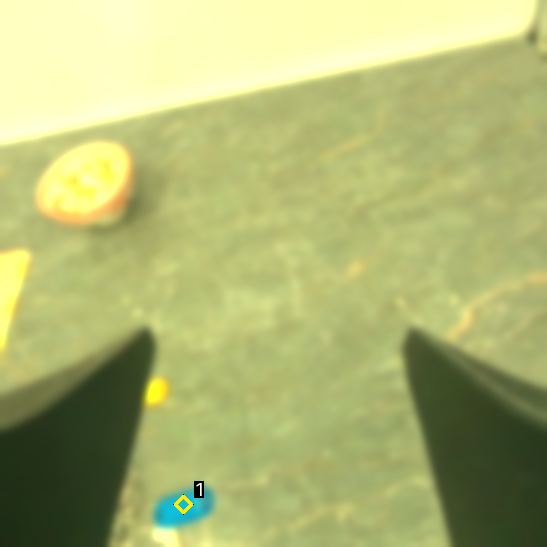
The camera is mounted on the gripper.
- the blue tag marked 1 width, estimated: 2.3 cm
